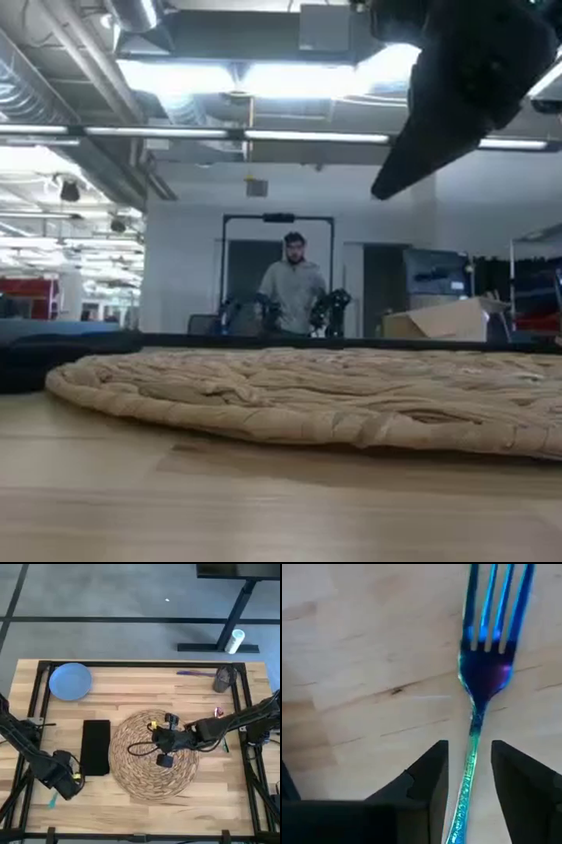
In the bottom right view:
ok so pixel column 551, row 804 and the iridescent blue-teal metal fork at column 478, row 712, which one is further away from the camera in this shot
the iridescent blue-teal metal fork at column 478, row 712
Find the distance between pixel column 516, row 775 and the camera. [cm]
7.1 cm
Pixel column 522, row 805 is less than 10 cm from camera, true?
yes
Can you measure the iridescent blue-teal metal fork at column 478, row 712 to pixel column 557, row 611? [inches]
2.1 in
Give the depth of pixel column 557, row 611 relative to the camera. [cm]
9.7 cm
